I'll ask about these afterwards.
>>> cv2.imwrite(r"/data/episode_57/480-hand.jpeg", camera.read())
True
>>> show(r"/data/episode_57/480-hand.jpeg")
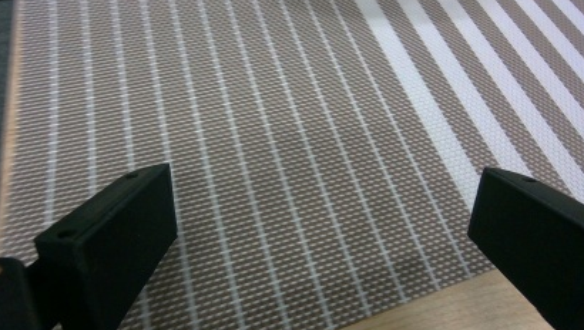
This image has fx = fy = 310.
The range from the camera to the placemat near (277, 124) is 0.125m.
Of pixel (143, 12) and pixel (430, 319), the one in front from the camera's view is pixel (430, 319).
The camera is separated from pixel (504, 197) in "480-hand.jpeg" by 0.078m.
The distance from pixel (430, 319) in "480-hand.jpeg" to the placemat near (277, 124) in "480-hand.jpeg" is 0.087m.
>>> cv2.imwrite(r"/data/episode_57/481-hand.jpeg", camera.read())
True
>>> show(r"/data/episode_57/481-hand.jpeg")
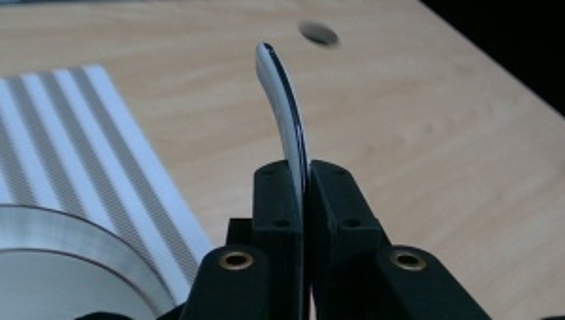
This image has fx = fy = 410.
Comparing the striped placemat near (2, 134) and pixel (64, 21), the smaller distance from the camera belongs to the striped placemat near (2, 134).
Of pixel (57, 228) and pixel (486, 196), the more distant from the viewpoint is pixel (486, 196).
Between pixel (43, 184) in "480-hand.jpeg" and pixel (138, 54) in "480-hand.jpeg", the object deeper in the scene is pixel (138, 54) in "480-hand.jpeg".
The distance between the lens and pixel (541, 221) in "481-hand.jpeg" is 0.371m.
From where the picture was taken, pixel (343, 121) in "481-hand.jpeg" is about 0.379m away.
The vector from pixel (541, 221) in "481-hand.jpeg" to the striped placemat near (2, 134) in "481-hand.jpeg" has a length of 0.435m.
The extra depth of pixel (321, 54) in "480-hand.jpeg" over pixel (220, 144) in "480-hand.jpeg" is 0.022m.
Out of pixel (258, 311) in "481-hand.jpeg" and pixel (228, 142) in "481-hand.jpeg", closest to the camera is pixel (258, 311) in "481-hand.jpeg".
